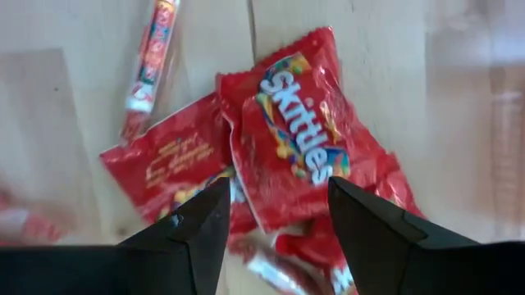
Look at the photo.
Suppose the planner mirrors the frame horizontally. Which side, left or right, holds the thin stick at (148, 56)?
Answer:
right
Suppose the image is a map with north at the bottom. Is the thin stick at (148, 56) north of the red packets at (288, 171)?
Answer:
no
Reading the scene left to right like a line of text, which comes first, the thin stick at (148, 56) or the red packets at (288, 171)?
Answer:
the thin stick
